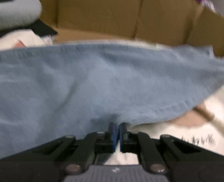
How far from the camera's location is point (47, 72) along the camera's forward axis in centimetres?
24.8

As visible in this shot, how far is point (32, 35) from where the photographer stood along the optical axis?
0.287 meters

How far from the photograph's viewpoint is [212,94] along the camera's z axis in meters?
0.316

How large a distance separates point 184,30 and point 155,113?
16.06 inches

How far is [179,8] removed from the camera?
0.407 meters

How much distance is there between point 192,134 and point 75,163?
0.808ft

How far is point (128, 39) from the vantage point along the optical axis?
52.1 cm

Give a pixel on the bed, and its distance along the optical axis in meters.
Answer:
(214, 139), 0.228 meters

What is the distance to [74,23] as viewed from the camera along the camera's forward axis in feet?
1.549

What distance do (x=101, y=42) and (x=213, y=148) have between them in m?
0.333

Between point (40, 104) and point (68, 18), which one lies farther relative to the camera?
point (68, 18)

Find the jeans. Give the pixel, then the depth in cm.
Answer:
(82,82), 24.6 cm

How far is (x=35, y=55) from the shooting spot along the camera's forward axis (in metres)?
0.251

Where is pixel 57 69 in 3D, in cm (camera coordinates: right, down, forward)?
(-10.4, -4.1, 25.9)

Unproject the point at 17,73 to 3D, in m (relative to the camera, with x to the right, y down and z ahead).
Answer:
(-0.172, -0.031, 0.219)

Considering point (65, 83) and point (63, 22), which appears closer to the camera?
point (65, 83)

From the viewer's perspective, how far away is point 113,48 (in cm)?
31.7

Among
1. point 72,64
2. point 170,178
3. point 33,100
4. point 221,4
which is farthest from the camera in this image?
point 221,4

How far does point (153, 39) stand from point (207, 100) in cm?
31.5
